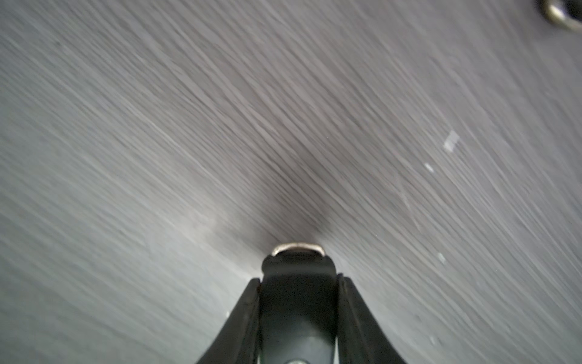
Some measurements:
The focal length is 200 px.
1. Distance of the black plastic car key fob @ 297,283 from the lens?
7.4 centimetres
2. What distance is there between the black plastic car key fob @ 297,283 and the surface at 443,277?
11.2 centimetres
3. Find the real distance, not the image one, between the surface at 499,230 and the surface at 423,183.
6.4 centimetres
4. What's the range from the camera to the surface at 214,302?
11.6 centimetres
5. Which is nearer in depth, the surface at 423,44 or the surface at 499,230?
the surface at 423,44
